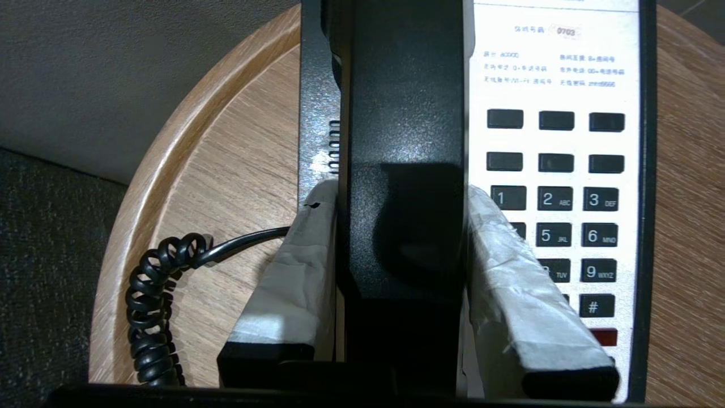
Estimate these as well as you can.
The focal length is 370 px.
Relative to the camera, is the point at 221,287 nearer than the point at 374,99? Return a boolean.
false

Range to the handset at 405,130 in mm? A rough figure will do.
From the lens, the handset at 405,130 is about 94 mm away.

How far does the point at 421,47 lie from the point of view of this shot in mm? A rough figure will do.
The camera sees the point at 421,47 at a depth of 96 mm.

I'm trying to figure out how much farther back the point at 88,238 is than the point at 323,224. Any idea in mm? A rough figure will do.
The difference in camera distance, the point at 88,238 minus the point at 323,224, is 362 mm.

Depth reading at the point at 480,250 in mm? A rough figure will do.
The point at 480,250 lies at roughly 86 mm from the camera.

